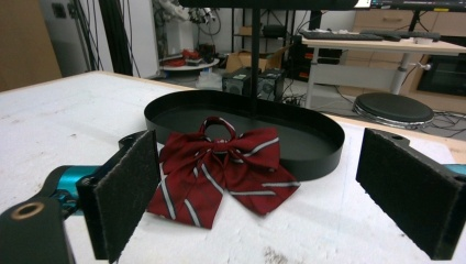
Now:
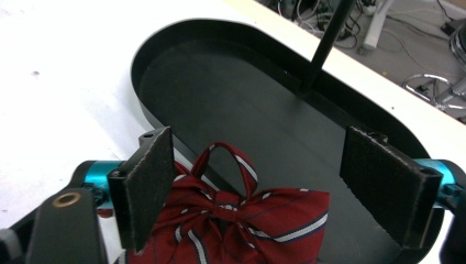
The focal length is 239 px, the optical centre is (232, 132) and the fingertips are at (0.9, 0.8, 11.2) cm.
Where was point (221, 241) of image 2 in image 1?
[223, 167]
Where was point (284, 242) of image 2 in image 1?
[257, 151]
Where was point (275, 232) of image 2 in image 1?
[251, 147]
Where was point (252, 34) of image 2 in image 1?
[213, 95]
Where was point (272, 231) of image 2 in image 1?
[249, 147]
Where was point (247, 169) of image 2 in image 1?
[228, 124]
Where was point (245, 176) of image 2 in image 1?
[229, 129]
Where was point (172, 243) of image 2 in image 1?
[192, 177]
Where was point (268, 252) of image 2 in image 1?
[250, 159]
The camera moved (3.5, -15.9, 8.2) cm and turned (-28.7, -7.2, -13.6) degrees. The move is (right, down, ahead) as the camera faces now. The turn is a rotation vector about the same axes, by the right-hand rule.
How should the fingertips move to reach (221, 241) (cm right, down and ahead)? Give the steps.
Same point in image 1: (223, 167)
Lens distortion: small
Without the rotation = (223, 167) rotated by (28.7, 7.2, 13.6) degrees = (260, 45)
Disparity in y = 45 - 241 = -196 px
Pixels from centre = 45 - 132 = -87 px
Depth = (focal length * move down - pixels from centre * move ahead) / disparity = (239 * (-15.9) - (-87) * 8.2) / (-196) = (-3800.1 - (-713.4)) / (-196) = -3086.7 / (-196) = 15.7 cm
Right of the camera = (x - centre x) * depth / focal length = (221 - 232) * 15.7 / 239 = -0.7 cm
Down from the camera = (y - centre y) * depth / focal length = (241 - 132) * 15.7 / 239 = 7.2 cm
Offset = (right, down, depth) - fingertips = (-0.7, 7.2, 15.7) - (0.9, 0.8, 11.2) = (-1.6, 6.4, 4.5) cm
Is that point where the fingertips would close? no
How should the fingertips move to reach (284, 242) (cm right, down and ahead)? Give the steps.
Same point in image 1: (257, 151)
Lens distortion: small
Without the rotation = (257, 151) rotated by (28.7, 7.2, 13.6) degrees = (301, 35)
Disparity in y = 35 - 242 = -207 px
Pixels from centre = 35 - 132 = -97 px
Depth = (focal length * move down - pixels from centre * move ahead) / disparity = (239 * (-15.9) - (-97) * 8.2) / (-207) = (-3800.1 - (-795.4)) / (-207) = -3004.7 / (-207) = 14.5 cm
Right of the camera = (x - centre x) * depth / focal length = (284 - 232) * 14.5 / 239 = 3.2 cm
Down from the camera = (y - centre y) * depth / focal length = (242 - 132) * 14.5 / 239 = 6.7 cm
Offset = (right, down, depth) - fingertips = (3.2, 6.7, 14.5) - (0.9, 0.8, 11.2) = (2.3, 5.9, 3.3) cm
Is that point where the fingertips would close? no
